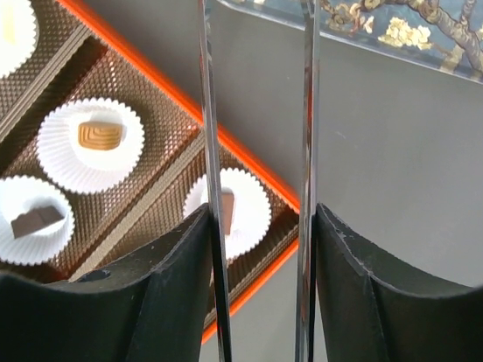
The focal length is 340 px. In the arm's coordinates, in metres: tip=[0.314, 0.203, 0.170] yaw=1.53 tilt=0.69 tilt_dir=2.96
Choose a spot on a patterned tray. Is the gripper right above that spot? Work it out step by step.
Patterned tray: at (467, 14)
Where the gripper would land: (249, 166)
Gap right in the picture ≈ 0.186 m
Gap up in the picture ≈ 0.121 m
Picture right, in the arm's axes = (cos(yaw), sin(yaw)) = (cos(1.53), sin(1.53)) = (0.041, 0.999)
Picture up, in the arm's axes = (-sin(yaw), cos(yaw)) = (-0.999, 0.041)
Move = gap right × picture right + gap up × picture up = 0.186 × (0.041, 0.999) + 0.121 × (-0.999, 0.041) = (-0.113, 0.191) m
New position = tip + move = (0.314, 0.203) + (-0.113, 0.191) = (0.201, 0.394) m
Length of the move = √((-0.113)² + 0.191²) = 0.222 m
Lined up (within 0.02 m)? 0.222 ≥ 0.02, so no
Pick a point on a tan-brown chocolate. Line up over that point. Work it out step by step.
Tan-brown chocolate: at (95, 135)
Where the gripper would land: (249, 166)
Gap right in the picture ≈ -0.111 m
Gap up in the picture ≈ 0.020 m
Picture right, in the arm's axes = (cos(yaw), sin(yaw)) = (cos(1.53), sin(1.53)) = (0.041, 0.999)
Picture up, in the arm's axes = (-sin(yaw), cos(yaw)) = (-0.999, 0.041)
Move = gap right × picture right + gap up × picture up = -0.111 × (0.041, 0.999) + 0.020 × (-0.999, 0.041) = (-0.025, -0.110) m
New position = tip + move = (0.314, 0.203) + (-0.025, -0.110) = (0.289, 0.093) m
Length of the move = √((-0.025)² + (-0.110)²) = 0.113 m
Lined up before the move (within 0.02 m)? 0.113 ≥ 0.02, so no
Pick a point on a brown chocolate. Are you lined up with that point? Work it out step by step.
Brown chocolate: at (33, 221)
Where the gripper would land: (249, 166)
Gap right in the picture ≈ -0.165 m
Gap up in the picture ≈ -0.049 m
Picture right, in the arm's axes = (cos(yaw), sin(yaw)) = (cos(1.53), sin(1.53)) = (0.041, 0.999)
Picture up, in the arm's axes = (-sin(yaw), cos(yaw)) = (-0.999, 0.041)
Move = gap right × picture right + gap up × picture up = -0.165 × (0.041, 0.999) + (-0.049) × (-0.999, 0.041) = (0.042, -0.167) m
New position = tip + move = (0.314, 0.203) + (0.042, -0.167) = (0.356, 0.036) m
Length of the move = √(0.042² + (-0.167)²) = 0.172 m
Lined up (within 0.02 m)? 0.172 ≥ 0.02, so no
